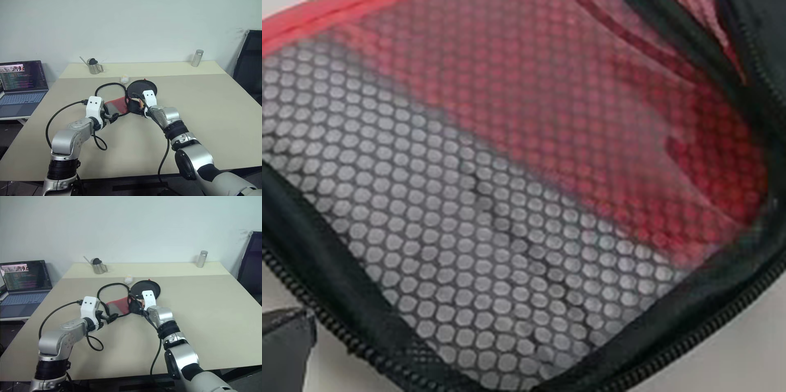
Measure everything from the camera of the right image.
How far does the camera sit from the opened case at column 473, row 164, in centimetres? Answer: 16 cm
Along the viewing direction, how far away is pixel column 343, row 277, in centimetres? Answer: 14 cm
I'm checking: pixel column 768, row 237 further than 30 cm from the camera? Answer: no
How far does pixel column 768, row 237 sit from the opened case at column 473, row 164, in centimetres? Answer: 6 cm
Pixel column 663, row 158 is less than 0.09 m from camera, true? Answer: no
